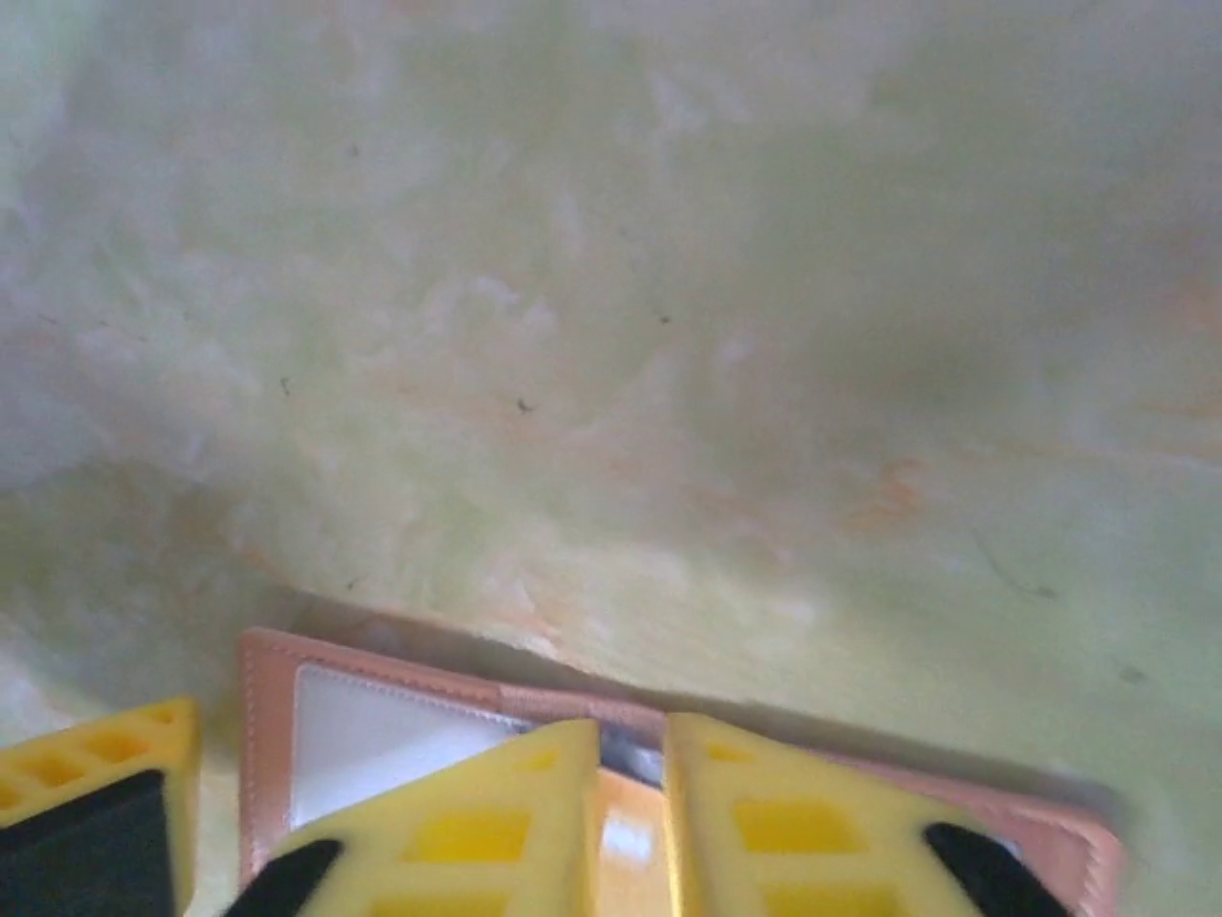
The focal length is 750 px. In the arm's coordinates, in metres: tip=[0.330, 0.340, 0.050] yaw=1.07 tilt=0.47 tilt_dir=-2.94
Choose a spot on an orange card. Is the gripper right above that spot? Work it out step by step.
Orange card: at (627, 843)
Going straight down, the gripper lands at: (700, 648)
Error right in the image: about -0.015 m
Error up in the image: about -0.038 m
Image right, in the arm's axes = (cos(yaw), sin(yaw)) = (cos(1.07), sin(1.07)) = (0.480, 0.877)
Image up, in the arm's axes = (-sin(yaw), cos(yaw)) = (-0.877, 0.480)
Move = error right * image right + error up * image up = -0.015 * (0.480, 0.877) + (-0.038) * (-0.877, 0.480) = (0.026, -0.031) m
New position = tip + move = (0.330, 0.340) + (0.026, -0.031) = (0.356, 0.309) m
Length of the move = sqrt(0.026^2 + (-0.031)^2) = 0.040 m
Lined up (within 0.02 m)? 0.040 >= 0.02, so no
